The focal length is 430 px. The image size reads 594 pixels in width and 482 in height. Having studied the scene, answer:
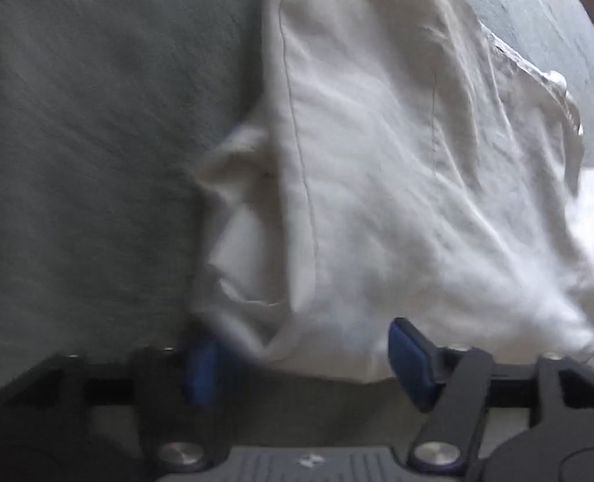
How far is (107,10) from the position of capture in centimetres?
13.4

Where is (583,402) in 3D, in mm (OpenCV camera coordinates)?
(61, 35, 74)

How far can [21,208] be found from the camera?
0.118 meters

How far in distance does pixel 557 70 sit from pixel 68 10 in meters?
0.544

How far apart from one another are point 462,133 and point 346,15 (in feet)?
0.279

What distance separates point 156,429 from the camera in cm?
6.9

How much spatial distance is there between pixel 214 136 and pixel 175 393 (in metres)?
0.105

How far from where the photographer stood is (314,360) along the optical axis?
0.471ft

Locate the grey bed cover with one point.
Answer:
(16, 60)

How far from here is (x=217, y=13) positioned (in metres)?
0.162

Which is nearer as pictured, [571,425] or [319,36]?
[571,425]

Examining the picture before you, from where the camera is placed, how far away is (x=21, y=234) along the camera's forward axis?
11.7 centimetres

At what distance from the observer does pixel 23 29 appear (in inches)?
4.42

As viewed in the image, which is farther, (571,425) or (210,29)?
(210,29)

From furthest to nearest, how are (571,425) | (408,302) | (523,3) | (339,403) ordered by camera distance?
(523,3), (339,403), (408,302), (571,425)

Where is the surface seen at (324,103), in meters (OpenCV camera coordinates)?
(0.011, -0.054, 0.163)

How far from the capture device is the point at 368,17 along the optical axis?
7.22 inches

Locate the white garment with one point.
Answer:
(400, 154)
